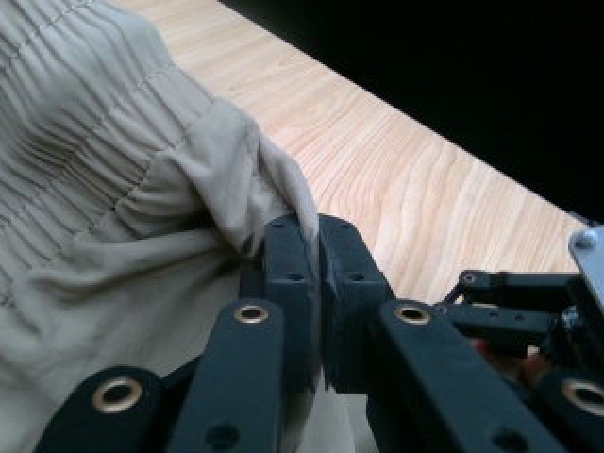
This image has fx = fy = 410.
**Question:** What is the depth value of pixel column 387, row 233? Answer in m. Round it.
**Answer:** about 0.30 m

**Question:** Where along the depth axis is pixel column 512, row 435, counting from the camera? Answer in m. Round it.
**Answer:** about 0.05 m

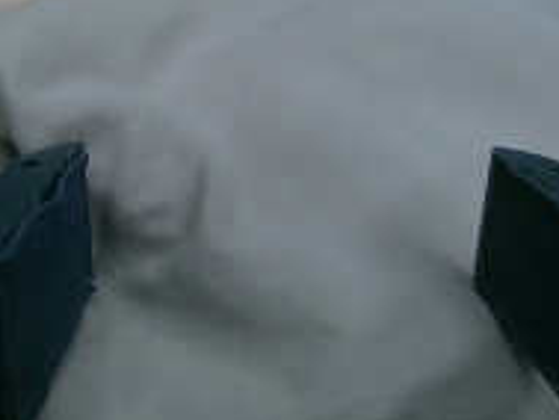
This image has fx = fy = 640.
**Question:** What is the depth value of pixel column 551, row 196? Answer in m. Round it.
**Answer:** about 0.08 m

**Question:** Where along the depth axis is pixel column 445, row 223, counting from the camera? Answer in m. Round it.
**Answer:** about 0.11 m

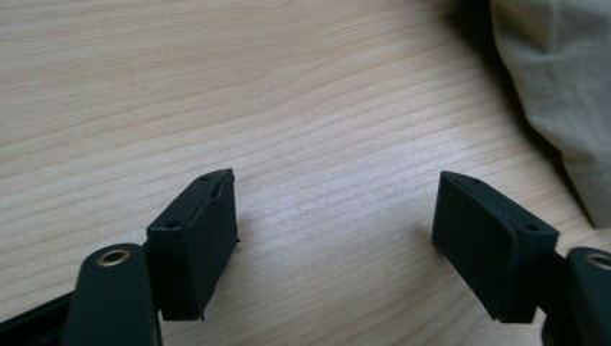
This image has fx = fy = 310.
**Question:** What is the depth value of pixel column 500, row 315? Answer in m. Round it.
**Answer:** about 0.07 m

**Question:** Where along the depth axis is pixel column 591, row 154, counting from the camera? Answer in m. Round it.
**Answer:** about 0.11 m

